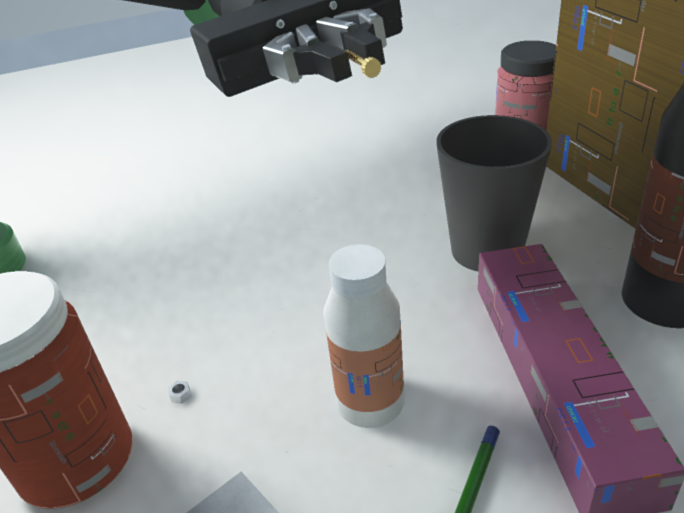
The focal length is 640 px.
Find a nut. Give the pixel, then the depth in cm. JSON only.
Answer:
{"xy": [177, 388], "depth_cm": 42.6}

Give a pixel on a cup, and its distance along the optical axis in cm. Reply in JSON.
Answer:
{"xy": [486, 192], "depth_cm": 43.9}

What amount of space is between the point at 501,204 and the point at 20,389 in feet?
1.025

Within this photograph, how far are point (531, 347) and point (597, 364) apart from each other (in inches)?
1.49

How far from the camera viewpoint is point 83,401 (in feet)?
1.105

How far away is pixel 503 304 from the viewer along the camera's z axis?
415 mm

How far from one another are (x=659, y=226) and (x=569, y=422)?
0.477 feet

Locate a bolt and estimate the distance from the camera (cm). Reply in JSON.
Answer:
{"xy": [367, 64], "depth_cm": 31.5}

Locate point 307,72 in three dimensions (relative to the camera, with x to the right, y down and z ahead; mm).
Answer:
(-18, -99, 345)

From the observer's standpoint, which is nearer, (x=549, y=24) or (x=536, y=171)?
(x=536, y=171)

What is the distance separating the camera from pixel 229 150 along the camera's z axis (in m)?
0.693

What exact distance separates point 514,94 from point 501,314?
251mm

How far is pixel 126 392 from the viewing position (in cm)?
43.1

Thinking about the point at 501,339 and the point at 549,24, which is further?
the point at 549,24

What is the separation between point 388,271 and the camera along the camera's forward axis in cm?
50.6

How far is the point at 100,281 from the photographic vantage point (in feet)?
1.739

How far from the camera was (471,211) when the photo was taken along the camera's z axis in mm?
456

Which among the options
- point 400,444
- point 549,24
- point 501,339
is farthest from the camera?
point 549,24

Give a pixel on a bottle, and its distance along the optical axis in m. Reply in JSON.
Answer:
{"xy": [364, 338], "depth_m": 0.343}

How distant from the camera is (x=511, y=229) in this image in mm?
463

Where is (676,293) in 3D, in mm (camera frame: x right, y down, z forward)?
(218, 24, 412)
